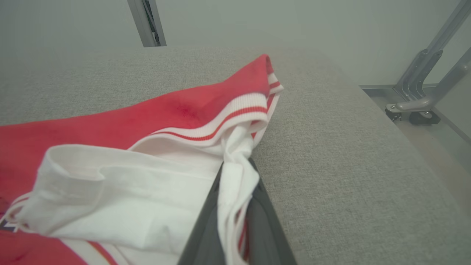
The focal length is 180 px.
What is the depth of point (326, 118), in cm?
18.9
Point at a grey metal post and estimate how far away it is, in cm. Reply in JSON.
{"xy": [147, 22], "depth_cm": 51.5}
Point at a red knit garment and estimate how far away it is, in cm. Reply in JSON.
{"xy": [110, 125], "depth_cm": 15.7}
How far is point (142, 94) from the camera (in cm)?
19.9
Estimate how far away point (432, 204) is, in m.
0.13
